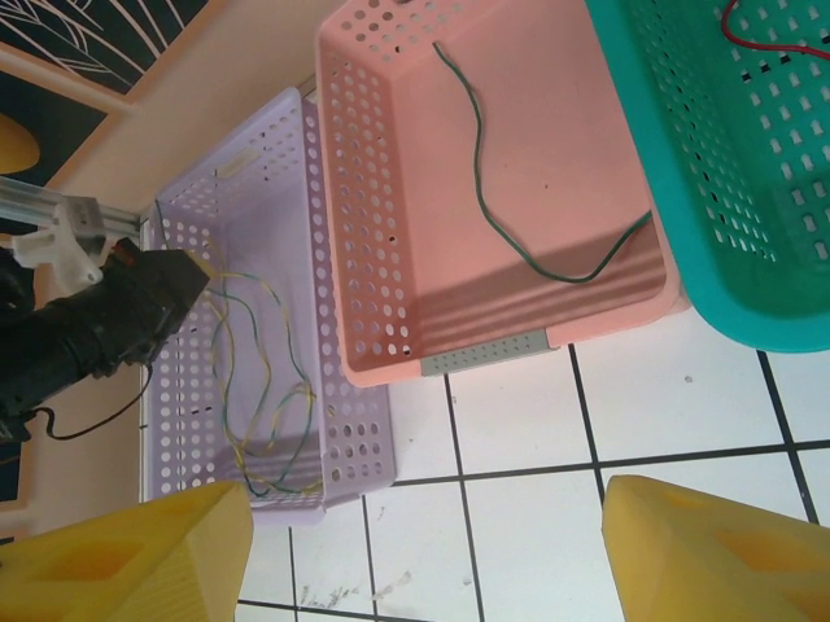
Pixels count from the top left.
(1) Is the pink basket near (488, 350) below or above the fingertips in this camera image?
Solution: above
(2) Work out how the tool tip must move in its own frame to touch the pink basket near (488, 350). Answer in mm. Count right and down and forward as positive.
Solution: [36, 65, 167]
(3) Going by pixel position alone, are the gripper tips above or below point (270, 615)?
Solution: above
